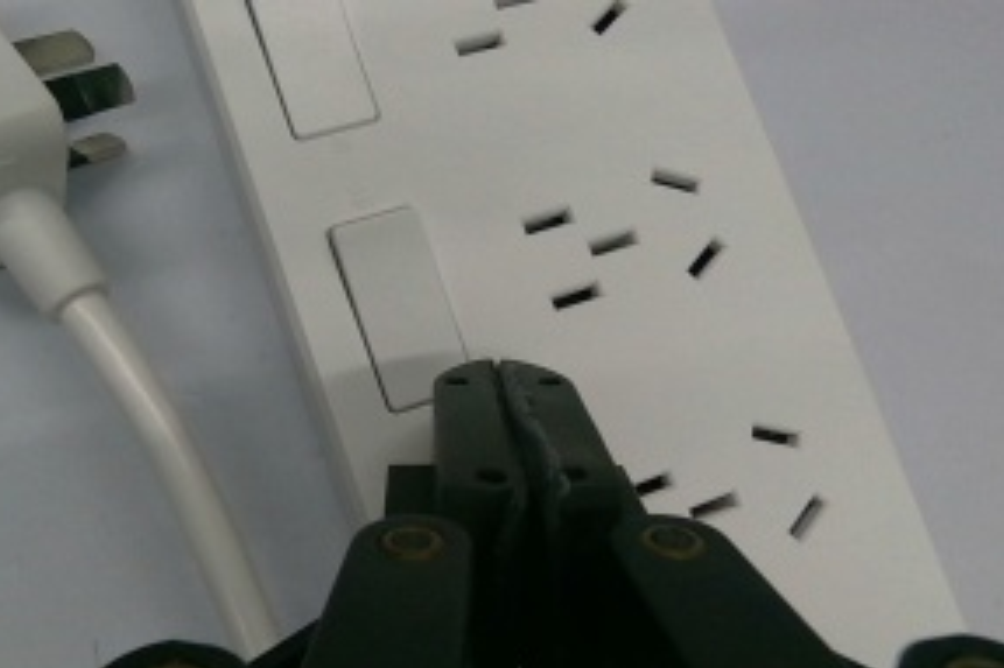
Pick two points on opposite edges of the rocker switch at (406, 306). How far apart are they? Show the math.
True span ~ 1.3 cm
Edge pixels: (358, 322), (441, 295)
Span in the image = sqrt((441 - 358)**2 + (322 - 295)**2) = 87 px
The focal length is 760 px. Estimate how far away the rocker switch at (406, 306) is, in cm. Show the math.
Distance from the camera = focal length * true span / span in the image = 760 * 1.3 / 87 = 11.4 cm
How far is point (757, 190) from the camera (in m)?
0.126
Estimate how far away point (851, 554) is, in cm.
11.9
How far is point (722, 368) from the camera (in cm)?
12.0
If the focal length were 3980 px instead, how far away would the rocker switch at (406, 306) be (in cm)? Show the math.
Distance from the camera = focal length * true span / span in the image = 3980 * 1.3 / 87 = 59.5 cm
